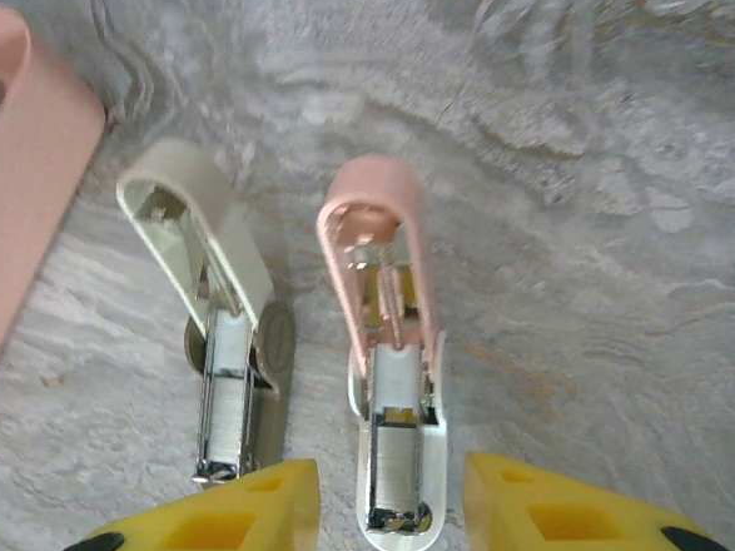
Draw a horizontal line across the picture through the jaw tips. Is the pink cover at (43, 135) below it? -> no
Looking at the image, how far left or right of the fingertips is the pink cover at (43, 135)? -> left 12.8 cm
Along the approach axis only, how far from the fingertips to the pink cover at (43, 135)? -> 11.9 cm
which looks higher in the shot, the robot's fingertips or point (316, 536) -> the robot's fingertips
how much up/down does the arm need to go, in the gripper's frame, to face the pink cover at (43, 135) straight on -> up 4.8 cm
